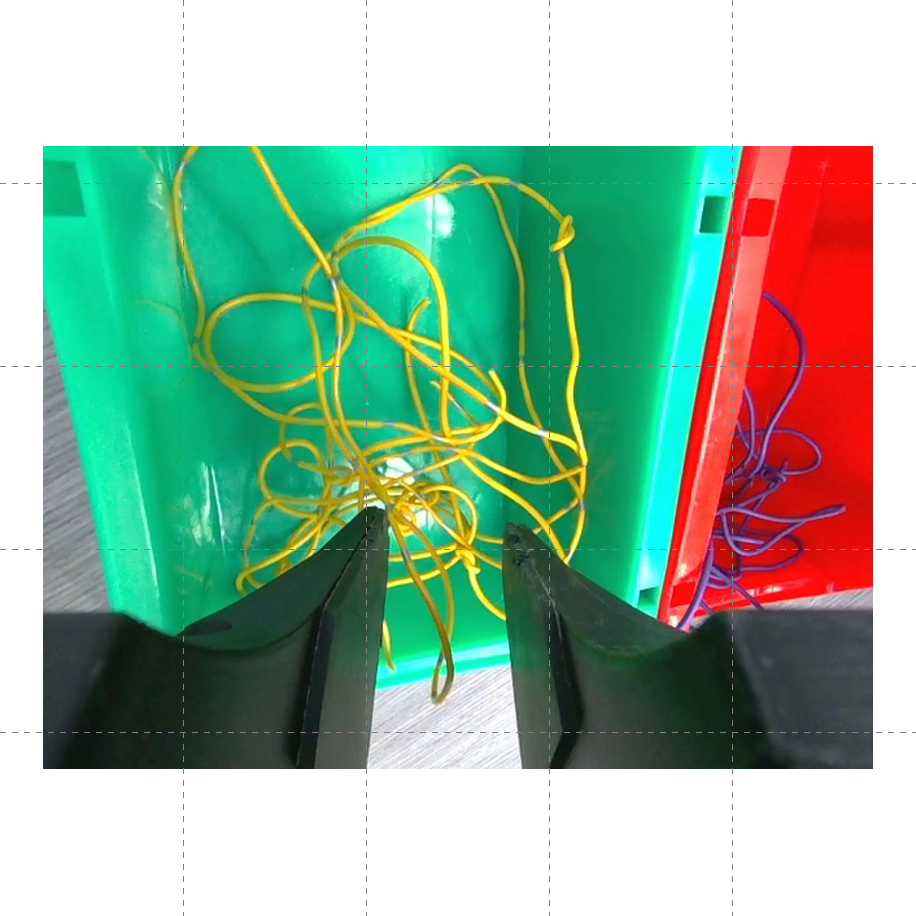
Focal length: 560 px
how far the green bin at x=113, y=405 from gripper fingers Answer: 0.085 m.
